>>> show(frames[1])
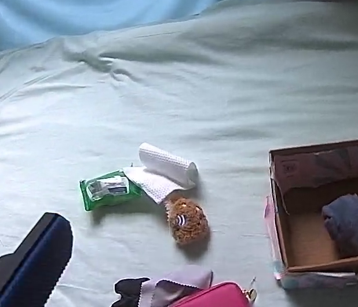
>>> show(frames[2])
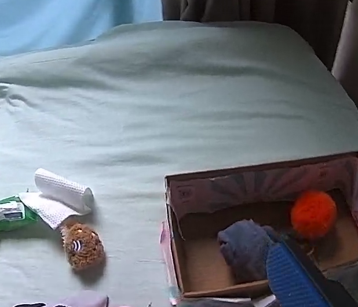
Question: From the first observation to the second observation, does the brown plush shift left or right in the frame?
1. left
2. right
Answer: 1

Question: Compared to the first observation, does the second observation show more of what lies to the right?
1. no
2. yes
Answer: 2

